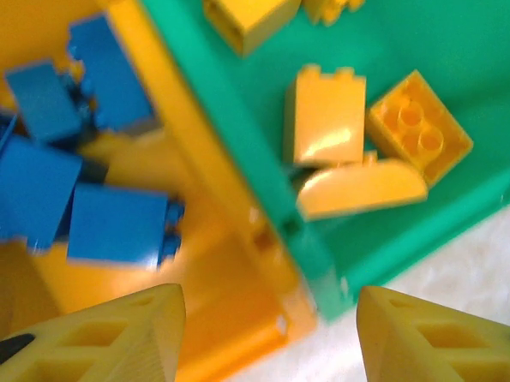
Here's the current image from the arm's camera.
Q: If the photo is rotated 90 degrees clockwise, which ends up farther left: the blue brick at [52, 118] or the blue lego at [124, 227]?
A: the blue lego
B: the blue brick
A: A
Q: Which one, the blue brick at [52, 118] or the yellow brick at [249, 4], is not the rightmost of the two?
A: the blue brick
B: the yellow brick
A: A
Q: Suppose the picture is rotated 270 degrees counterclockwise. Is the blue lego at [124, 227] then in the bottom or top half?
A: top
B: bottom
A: A
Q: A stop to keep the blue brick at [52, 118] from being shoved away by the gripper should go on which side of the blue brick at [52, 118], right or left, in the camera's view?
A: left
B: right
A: A
